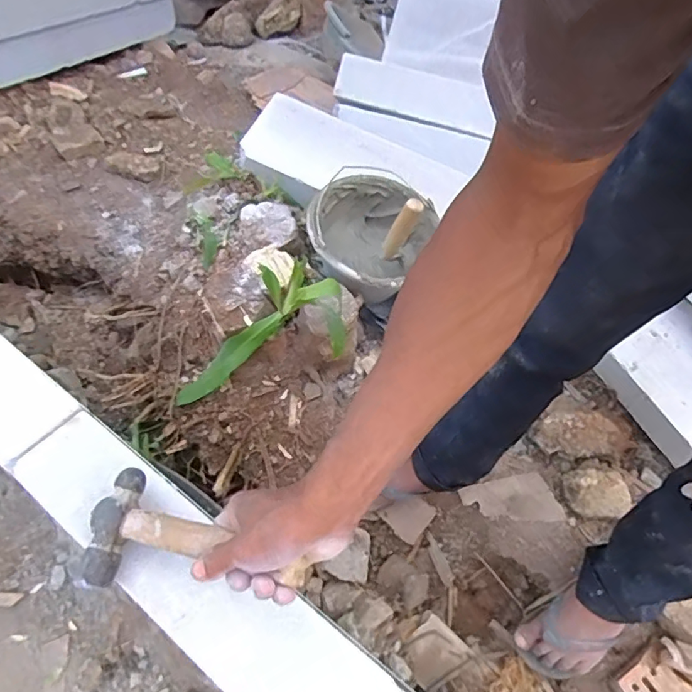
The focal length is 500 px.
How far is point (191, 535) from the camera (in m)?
0.436
